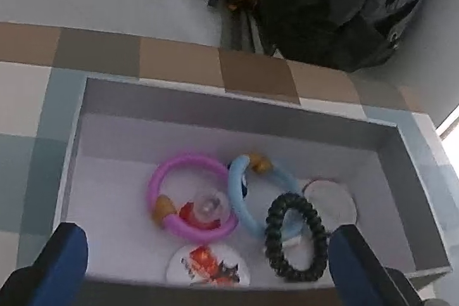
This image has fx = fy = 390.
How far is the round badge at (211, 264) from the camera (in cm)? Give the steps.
True size ≈ 3.9 cm
Opposite edges: (168, 264), (245, 264)
Apparent size = 245 − 168 = 77 px
Distance from the camera = focal length × true size / apparent size = 390 × 3.9 / 77 = 19.8 cm
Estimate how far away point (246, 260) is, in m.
0.200
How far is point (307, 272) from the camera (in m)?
0.198
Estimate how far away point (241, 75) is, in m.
0.307
